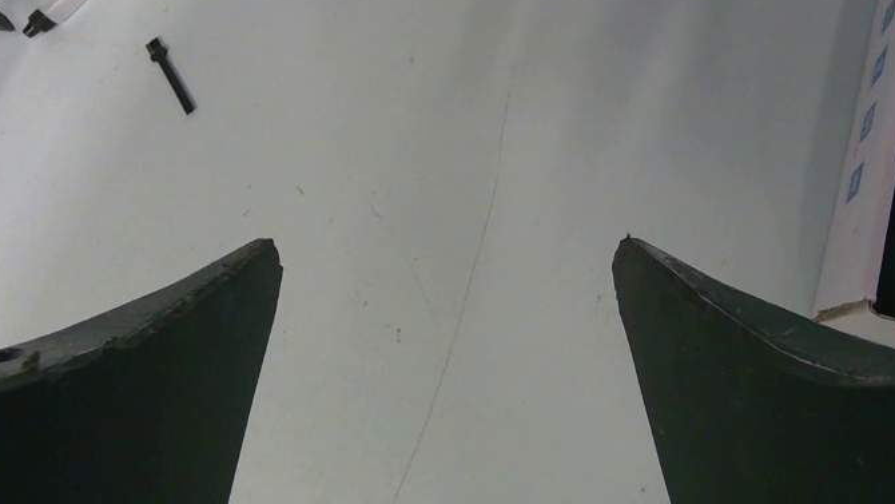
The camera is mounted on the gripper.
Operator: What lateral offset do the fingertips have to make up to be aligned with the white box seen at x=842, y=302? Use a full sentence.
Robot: The side offset from the fingertips to the white box seen at x=842, y=302 works out to 15.3cm right.
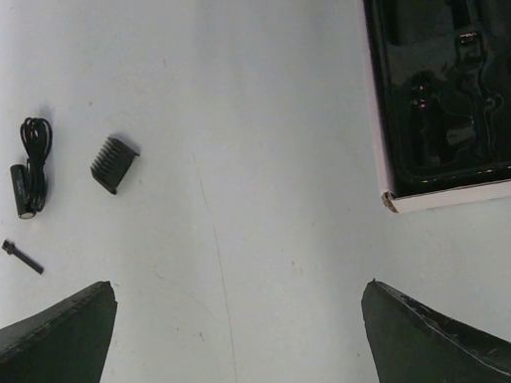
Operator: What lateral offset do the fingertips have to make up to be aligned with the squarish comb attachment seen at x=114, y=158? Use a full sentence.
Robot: The side offset from the fingertips to the squarish comb attachment seen at x=114, y=158 works out to 13.0cm left.
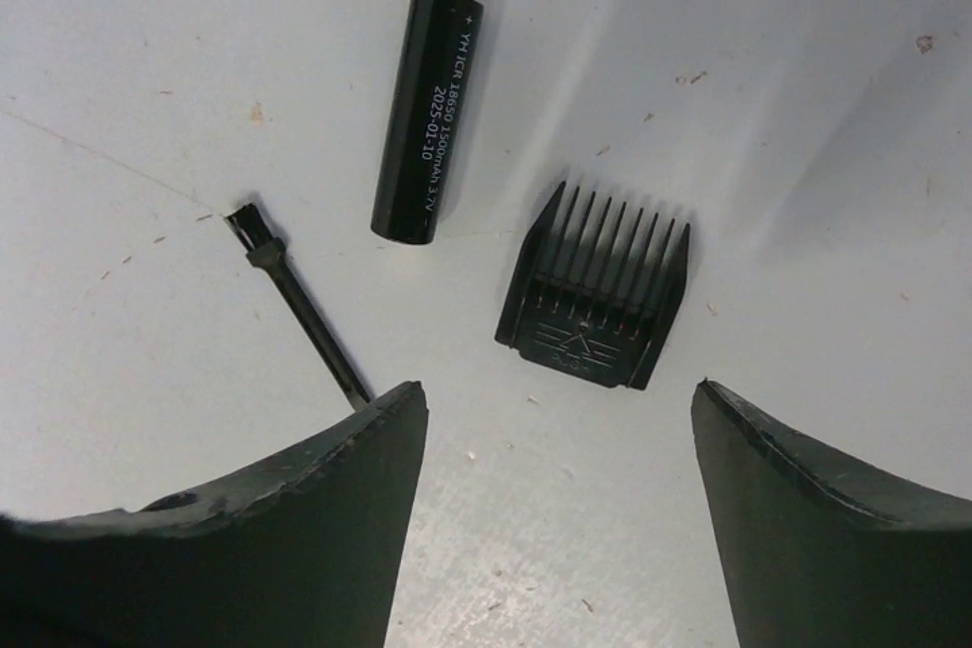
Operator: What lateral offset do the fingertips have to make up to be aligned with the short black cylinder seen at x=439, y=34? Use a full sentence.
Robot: The side offset from the fingertips to the short black cylinder seen at x=439, y=34 works out to 3.0cm left.
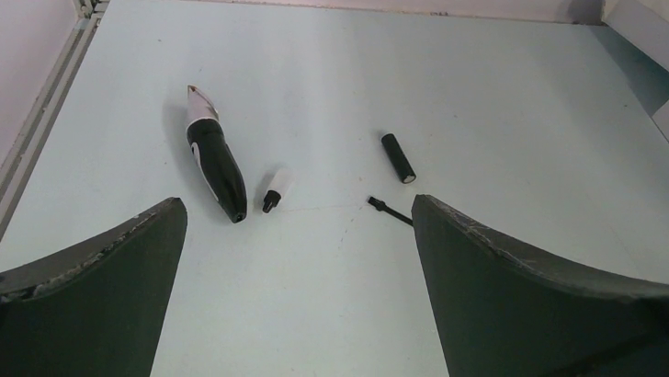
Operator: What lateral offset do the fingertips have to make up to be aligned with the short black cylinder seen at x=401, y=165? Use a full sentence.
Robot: The side offset from the fingertips to the short black cylinder seen at x=401, y=165 works out to 12.0cm right.
